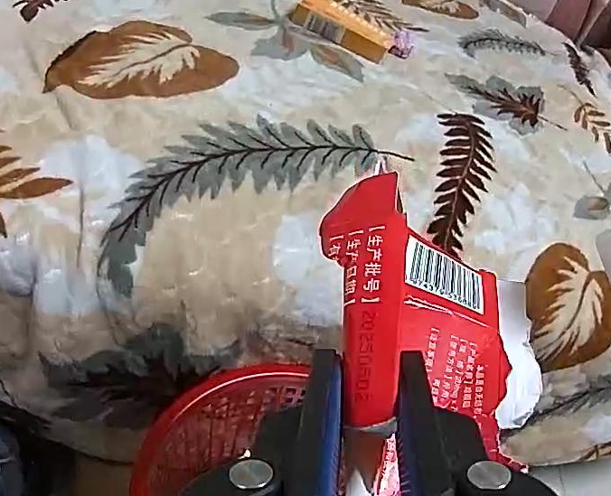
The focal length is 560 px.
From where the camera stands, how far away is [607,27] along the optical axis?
95.6 cm

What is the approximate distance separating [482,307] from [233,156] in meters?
0.227

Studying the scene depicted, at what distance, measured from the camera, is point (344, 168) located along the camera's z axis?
1.269 feet

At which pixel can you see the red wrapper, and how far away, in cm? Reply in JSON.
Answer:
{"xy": [419, 322], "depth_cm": 15.1}

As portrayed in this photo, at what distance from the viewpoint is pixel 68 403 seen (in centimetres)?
36.4

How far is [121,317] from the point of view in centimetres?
31.7

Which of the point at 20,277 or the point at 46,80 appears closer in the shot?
the point at 20,277

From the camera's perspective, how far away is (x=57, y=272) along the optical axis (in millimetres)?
294

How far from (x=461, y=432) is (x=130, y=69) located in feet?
1.191

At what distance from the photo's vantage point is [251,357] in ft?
1.182

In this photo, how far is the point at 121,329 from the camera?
32.4 centimetres

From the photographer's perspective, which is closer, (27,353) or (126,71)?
(27,353)

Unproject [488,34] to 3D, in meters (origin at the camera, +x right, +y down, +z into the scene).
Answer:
(0.266, -0.315, 0.743)

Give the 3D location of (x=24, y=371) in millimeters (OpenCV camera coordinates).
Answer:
(-195, 86, 342)

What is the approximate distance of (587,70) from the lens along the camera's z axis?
0.802 meters

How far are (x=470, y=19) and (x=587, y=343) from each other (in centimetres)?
56.4

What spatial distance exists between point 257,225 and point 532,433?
0.334 meters

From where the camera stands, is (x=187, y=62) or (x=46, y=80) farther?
(x=187, y=62)
